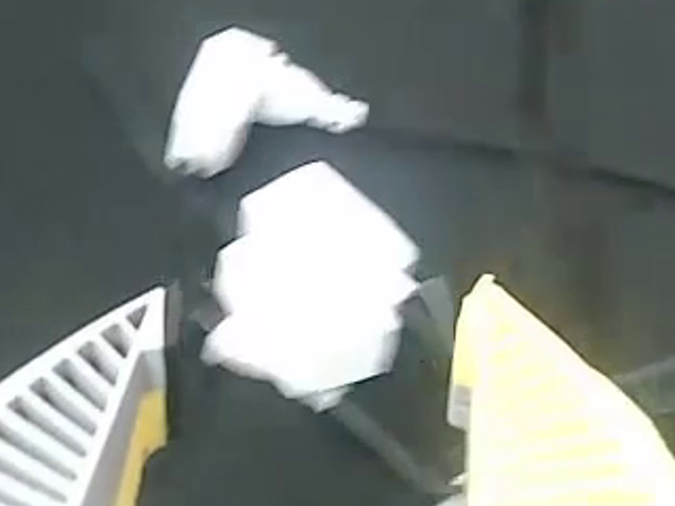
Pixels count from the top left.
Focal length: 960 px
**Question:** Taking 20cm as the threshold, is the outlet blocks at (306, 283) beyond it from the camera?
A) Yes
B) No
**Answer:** A)

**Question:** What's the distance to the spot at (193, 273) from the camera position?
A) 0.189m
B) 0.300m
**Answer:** B)

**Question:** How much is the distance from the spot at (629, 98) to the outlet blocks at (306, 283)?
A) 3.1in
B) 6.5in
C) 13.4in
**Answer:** B)

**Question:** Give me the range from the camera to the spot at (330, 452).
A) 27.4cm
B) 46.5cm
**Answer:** A)

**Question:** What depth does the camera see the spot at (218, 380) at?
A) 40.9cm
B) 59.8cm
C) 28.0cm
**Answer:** C)

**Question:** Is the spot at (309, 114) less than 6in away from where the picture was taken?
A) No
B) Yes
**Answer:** A)

